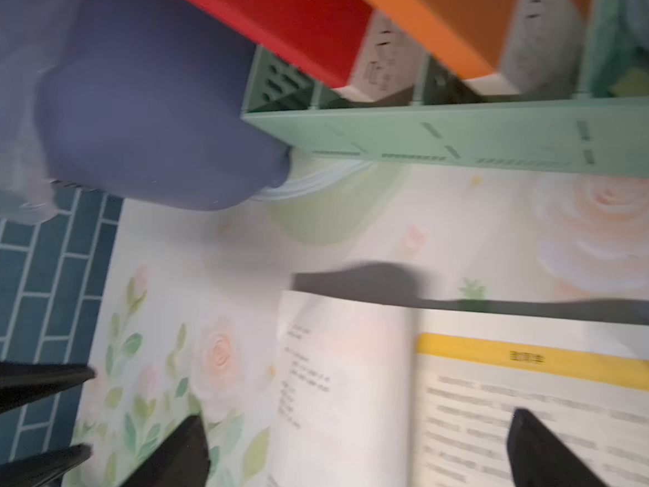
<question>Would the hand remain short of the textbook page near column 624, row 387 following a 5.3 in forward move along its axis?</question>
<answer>no</answer>
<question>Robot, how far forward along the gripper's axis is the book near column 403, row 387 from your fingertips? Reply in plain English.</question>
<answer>Along the gripper's pointing direction, the book near column 403, row 387 lies ahead of the fingertips by 0.123 m.</answer>
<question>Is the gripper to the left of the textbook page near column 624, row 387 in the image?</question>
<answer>yes</answer>
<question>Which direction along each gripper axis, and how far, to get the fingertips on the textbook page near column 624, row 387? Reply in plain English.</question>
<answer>Using the gripper's own axes, the move from the fingertips to the textbook page near column 624, row 387 is 0.150 m to the right, 0.081 m down and 0.078 m forward.</answer>
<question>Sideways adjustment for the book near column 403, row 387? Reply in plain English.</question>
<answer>To be in line with the book near column 403, row 387, the fingertips should slide 0.041 m to the right.</answer>
